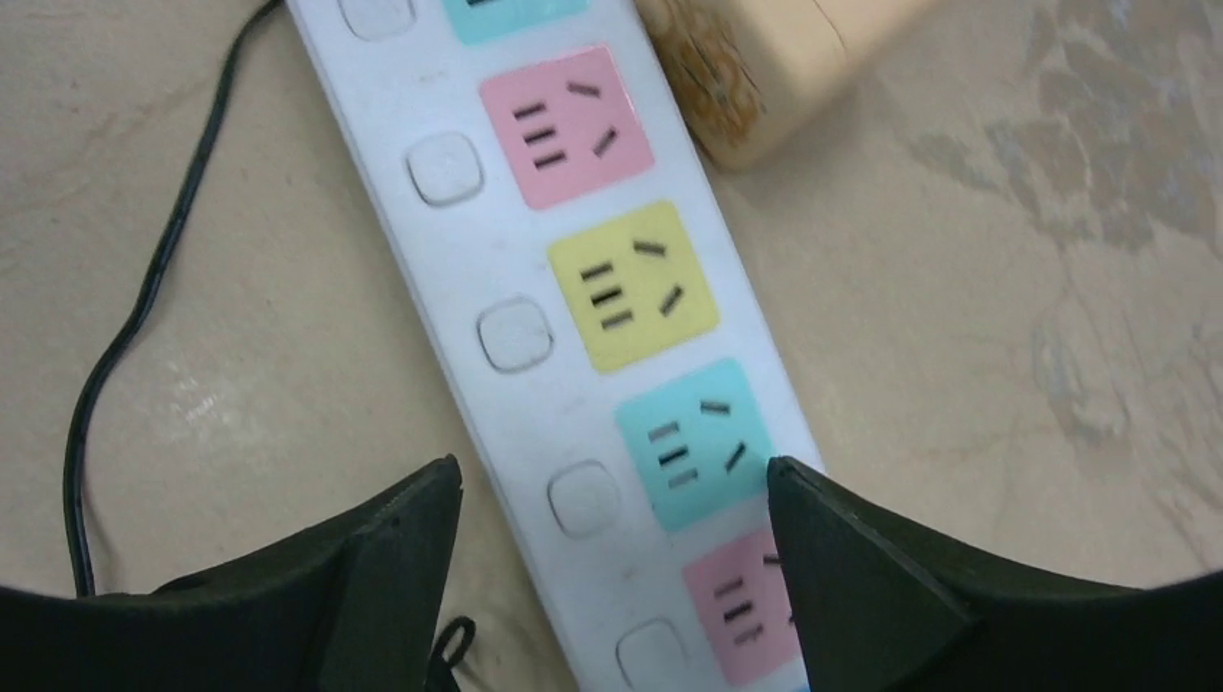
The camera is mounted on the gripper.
- Would the claim 'the beige cube adapter near column 762, row 56 sits to the left of the white power strip near column 506, row 114 from the camera's view' be a mistake?
= yes
- Suppose a gust pushed the white power strip near column 506, row 114 rightward in the camera's view. Would that bring it nearer to the beige cube adapter near column 762, row 56 side to side?
= yes
- In a top-to-bottom list of what's in the photo, would the blue cube socket near column 694, row 431 be placed ahead of the white power strip near column 506, row 114?
= no
